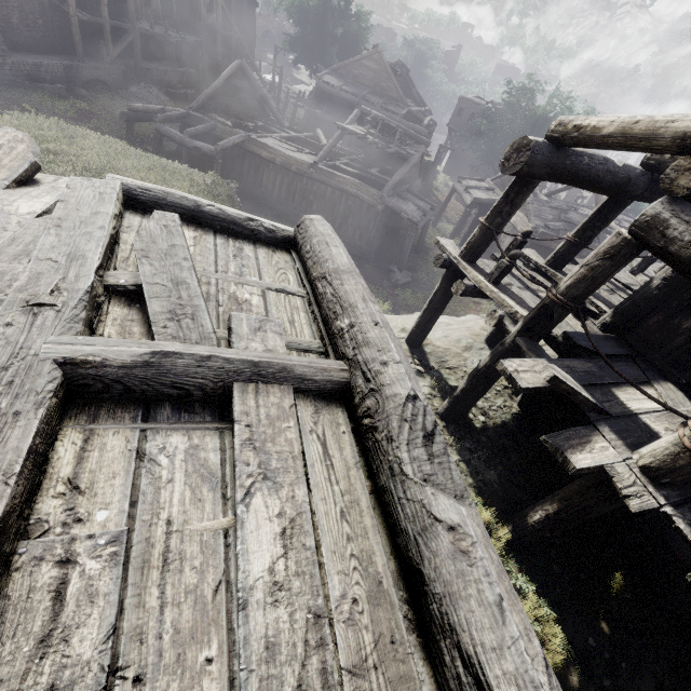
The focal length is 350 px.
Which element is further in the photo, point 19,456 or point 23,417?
point 23,417

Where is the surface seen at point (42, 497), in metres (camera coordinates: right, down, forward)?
(-1.32, 0.66, 1.51)

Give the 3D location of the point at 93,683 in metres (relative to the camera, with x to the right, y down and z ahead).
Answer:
(-0.87, 1.16, 1.19)

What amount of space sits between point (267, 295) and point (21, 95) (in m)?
29.4

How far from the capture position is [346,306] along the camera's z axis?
293cm

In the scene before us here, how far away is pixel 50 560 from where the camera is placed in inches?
53.7

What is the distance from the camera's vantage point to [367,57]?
32.3 m

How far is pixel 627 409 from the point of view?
15.3 ft

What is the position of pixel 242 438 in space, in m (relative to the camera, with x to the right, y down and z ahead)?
(-0.59, 0.53, 1.97)

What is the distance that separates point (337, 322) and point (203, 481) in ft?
5.17

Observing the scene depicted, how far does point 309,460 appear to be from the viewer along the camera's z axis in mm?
2094

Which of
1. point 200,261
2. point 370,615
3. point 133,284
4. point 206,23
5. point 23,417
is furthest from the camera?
point 206,23

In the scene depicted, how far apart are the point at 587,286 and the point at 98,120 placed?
1177 inches

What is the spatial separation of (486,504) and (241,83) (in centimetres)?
2993

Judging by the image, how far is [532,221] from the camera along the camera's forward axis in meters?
20.6

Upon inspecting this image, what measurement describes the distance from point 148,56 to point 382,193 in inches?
1101

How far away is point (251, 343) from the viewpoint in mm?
2455

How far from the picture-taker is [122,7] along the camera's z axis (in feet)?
87.7

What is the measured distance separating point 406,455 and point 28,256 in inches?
111

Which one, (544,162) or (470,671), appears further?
(544,162)

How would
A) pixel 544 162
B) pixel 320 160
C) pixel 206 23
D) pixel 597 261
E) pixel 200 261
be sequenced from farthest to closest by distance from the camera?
1. pixel 206 23
2. pixel 320 160
3. pixel 544 162
4. pixel 597 261
5. pixel 200 261

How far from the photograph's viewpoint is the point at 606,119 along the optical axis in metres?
4.66

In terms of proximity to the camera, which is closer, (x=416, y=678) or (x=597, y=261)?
(x=416, y=678)
